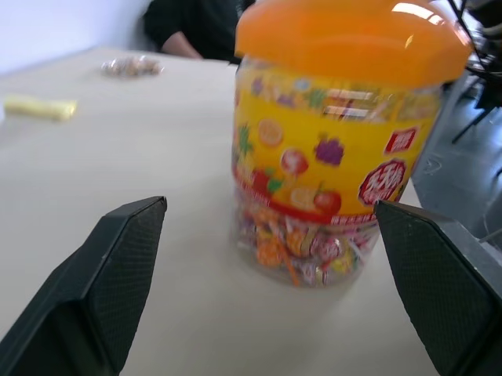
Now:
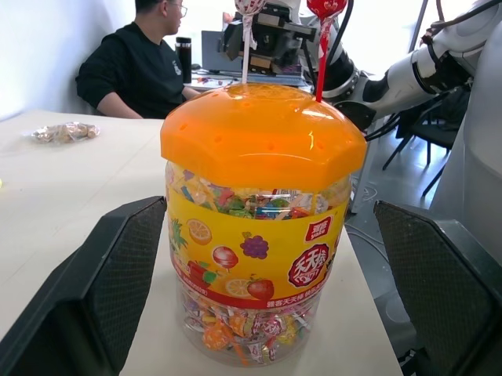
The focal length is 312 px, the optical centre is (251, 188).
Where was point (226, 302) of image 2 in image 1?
[288, 213]
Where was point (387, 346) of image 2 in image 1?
hidden
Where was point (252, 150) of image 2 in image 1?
[342, 33]
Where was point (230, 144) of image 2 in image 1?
[317, 27]
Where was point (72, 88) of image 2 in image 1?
[140, 26]
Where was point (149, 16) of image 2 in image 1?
out of view
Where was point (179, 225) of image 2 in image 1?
[248, 128]
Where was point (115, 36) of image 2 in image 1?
out of view
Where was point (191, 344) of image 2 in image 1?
[244, 260]
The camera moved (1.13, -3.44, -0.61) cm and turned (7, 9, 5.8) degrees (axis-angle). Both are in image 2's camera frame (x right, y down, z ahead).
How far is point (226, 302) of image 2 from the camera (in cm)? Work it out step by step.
Match in image 1: (288, 213)
Lens distortion: small
Corrected for the turn = (288, 213) rotated by (-7, -9, -5.8) degrees = (243, 250)
Parallax in y = 250 − 302 = -52 px
Pixels from centre = 250 − 188 = 62 px
Depth = (focal length × move down − pixels from centre × move ahead) / parallax = (312 × (-3.44) − 62 × (-0.61)) / (-52) = (-1073.28 − (-37.82)) / (-52) = -1035.46 / (-52) = 19.9 cm
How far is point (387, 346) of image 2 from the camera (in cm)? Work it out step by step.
Match in image 1: hidden, so can't triangulate
Depth ≈ 26.6 cm
